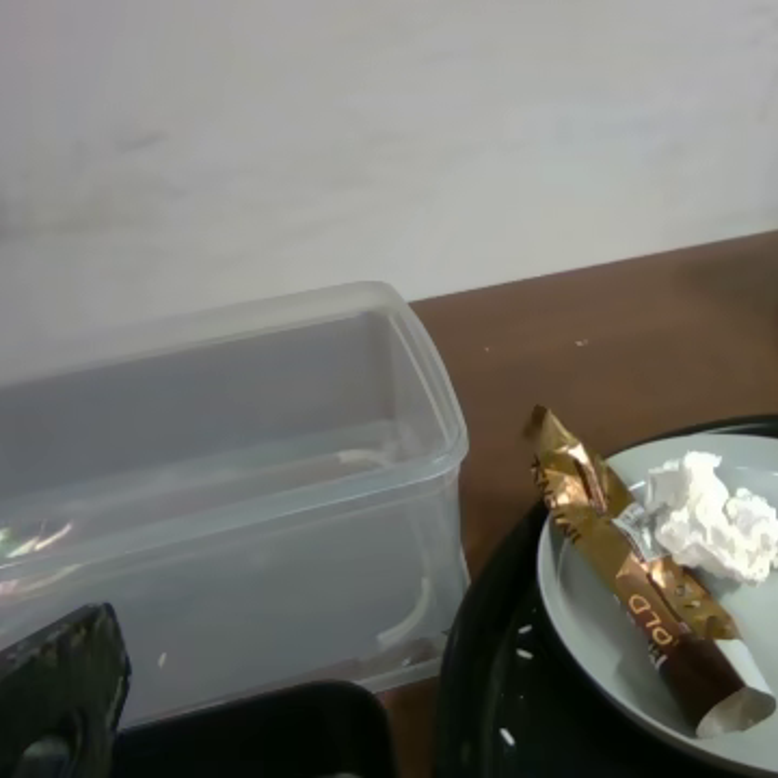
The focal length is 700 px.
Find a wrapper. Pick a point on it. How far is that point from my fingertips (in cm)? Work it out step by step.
Where the fingertips would meet: pixel (465, 639), depth ≈ 9.5 cm
Wrapper: pixel (703, 662), depth ≈ 25.7 cm
Forward = object depth - fingertip depth = 25.7 - 9.5 = 16.2 cm
Right of the fingertips ≈ 8.6 cm
Down from the fingertips ≈ 6.6 cm
Straight-line distance = √(forward² + right² + down²) = √(16.2² + 8.6² + 6.6²) = 19.5 cm
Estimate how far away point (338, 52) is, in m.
0.537
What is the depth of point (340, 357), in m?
0.409
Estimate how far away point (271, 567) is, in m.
0.246
